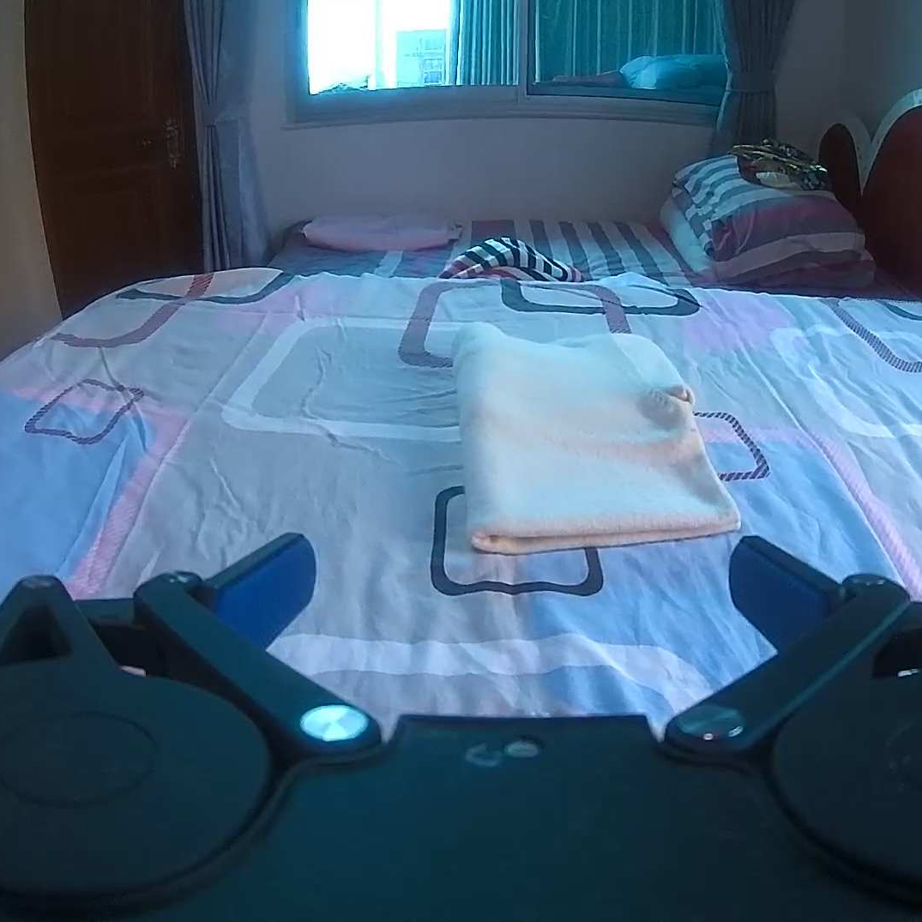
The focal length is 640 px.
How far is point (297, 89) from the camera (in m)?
2.120
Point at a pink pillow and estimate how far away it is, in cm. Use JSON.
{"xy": [378, 232], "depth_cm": 204.7}
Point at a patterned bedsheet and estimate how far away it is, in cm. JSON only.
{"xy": [112, 425], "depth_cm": 49.8}
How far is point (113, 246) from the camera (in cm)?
223.4
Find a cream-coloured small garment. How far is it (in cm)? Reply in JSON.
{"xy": [588, 451], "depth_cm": 47.2}
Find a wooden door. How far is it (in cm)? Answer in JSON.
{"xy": [112, 108], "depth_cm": 197.8}
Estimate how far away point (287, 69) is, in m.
2.068
